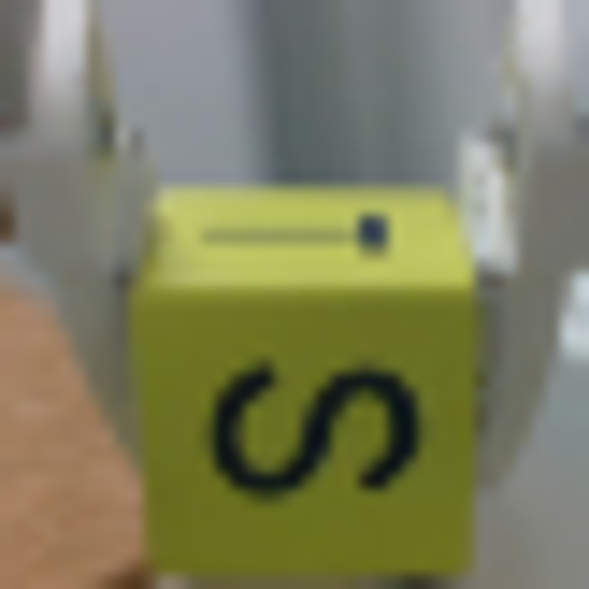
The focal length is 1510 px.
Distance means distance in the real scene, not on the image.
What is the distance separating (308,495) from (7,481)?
0.393 feet

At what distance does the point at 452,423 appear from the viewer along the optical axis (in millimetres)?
177

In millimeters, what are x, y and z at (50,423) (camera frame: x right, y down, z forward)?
(-49, 26, 304)

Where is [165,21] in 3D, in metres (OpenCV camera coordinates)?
(-0.065, -0.137, 0.777)

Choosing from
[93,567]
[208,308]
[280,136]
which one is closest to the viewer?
[208,308]

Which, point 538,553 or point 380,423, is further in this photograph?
point 538,553

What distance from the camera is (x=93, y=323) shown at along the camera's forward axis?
0.178m

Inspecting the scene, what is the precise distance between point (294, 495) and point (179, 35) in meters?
0.620

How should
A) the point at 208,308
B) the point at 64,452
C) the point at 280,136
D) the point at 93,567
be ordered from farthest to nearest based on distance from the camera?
the point at 280,136, the point at 64,452, the point at 93,567, the point at 208,308

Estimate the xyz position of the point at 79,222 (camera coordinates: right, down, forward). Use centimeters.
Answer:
(-2.4, -0.8, 17.0)

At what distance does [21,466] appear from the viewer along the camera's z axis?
29.0cm

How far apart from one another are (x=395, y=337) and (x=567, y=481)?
5.76 inches

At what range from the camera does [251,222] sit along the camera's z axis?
7.58 inches

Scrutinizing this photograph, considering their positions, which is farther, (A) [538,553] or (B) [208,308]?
(A) [538,553]

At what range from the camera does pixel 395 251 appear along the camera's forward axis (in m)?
0.182

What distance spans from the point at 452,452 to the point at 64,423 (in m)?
0.141

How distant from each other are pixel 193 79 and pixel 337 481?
0.624 meters

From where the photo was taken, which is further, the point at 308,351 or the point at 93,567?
the point at 93,567

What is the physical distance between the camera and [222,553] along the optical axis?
183 millimetres

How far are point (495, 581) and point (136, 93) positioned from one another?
0.503 metres

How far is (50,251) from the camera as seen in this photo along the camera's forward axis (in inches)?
6.79

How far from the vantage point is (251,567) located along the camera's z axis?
183mm

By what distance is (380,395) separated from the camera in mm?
177
